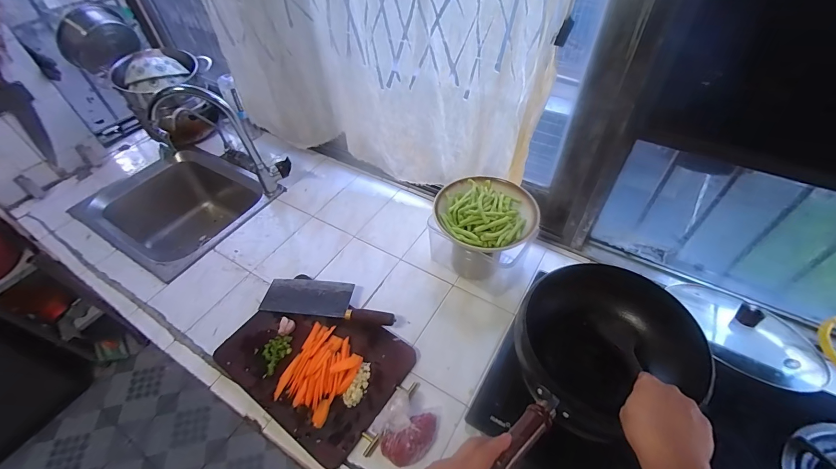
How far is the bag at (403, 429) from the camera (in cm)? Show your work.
Opposite edges: (435, 413), (393, 464)
Real size ≈ 11.4 cm
Size in the image = √((435 − 393)² + (464 − 413)²) = 66 px
Focal length ≈ 370 px
Depth = focal length × real size ÷ size in the image = 370 × 11.4 ÷ 66 = 63.9 cm
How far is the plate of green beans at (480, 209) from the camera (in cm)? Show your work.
Opposite edges: (433, 213), (540, 213)
Real size ≈ 22.4 cm
Size in the image = 540 − 433 = 107 px
Depth = focal length × real size ÷ size in the image = 370 × 22.4 ÷ 107 = 77.5 cm
